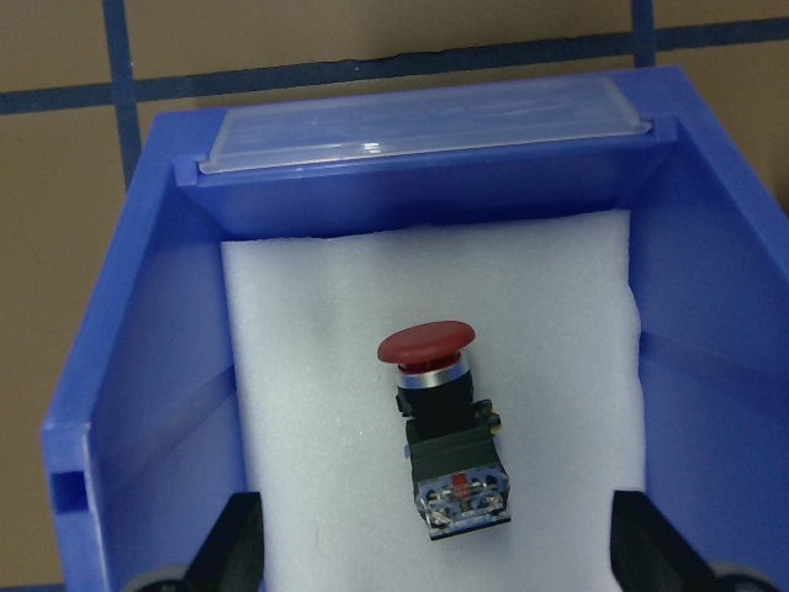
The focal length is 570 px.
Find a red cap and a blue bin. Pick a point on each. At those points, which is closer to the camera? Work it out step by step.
Red cap: pixel (423, 348), depth ≈ 20.7 cm
Blue bin: pixel (143, 407), depth ≈ 16.5 cm
Comparison: 16.5 < 20.7
Closer: blue bin
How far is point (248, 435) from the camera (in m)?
0.245
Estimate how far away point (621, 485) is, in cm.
24.8
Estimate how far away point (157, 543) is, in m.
0.167
